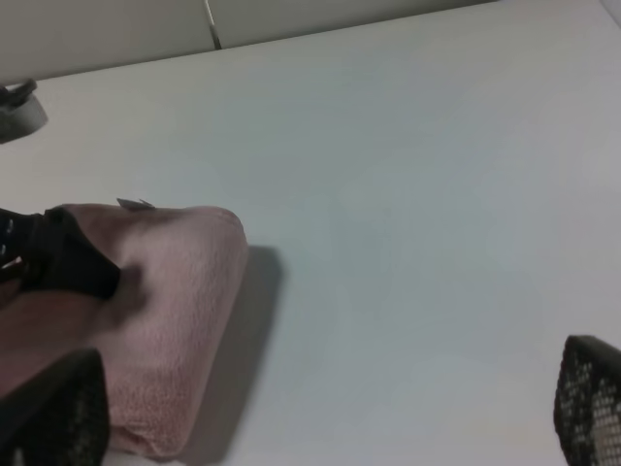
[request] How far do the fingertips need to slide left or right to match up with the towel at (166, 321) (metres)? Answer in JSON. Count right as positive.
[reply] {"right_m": -0.090}
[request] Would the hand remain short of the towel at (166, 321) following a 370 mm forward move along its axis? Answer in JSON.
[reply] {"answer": false}
